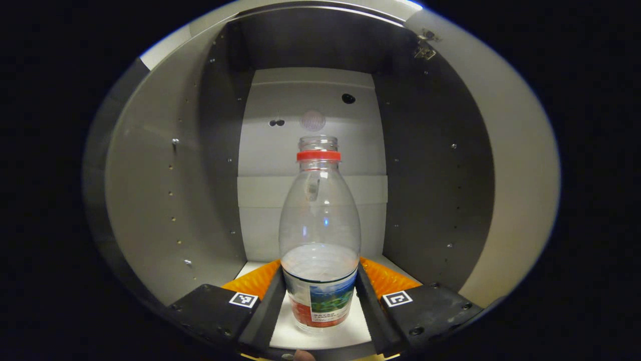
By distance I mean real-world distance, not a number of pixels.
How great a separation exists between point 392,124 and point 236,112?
1.110 feet

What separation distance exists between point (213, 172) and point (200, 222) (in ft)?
0.31

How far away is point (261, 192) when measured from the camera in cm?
31.2

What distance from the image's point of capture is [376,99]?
0.35 m

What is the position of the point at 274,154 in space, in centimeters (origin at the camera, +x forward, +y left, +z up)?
(31.8, 9.4, 6.7)

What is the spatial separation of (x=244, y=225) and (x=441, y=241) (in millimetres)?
371

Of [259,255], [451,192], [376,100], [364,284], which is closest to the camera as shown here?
[364,284]

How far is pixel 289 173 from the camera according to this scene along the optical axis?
0.32m

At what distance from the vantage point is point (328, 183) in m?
0.10

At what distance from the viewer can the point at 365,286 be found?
8.6 centimetres

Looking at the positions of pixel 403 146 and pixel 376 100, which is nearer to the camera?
pixel 403 146

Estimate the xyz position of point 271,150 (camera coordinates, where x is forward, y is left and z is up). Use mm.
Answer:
(318, 100, 75)

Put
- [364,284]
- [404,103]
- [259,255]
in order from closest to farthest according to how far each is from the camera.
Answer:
[364,284] < [404,103] < [259,255]

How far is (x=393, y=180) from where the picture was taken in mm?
322

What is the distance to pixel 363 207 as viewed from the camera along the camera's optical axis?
342 millimetres

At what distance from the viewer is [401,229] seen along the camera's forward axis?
0.28 metres

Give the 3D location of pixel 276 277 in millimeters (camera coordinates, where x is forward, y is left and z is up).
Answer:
(100, 33, -82)

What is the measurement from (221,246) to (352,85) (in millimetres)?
506

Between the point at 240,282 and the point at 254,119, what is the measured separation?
348 mm

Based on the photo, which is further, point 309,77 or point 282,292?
point 309,77

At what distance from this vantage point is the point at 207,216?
188 mm

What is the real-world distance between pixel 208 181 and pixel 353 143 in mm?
300

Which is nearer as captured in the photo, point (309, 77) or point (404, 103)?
point (404, 103)
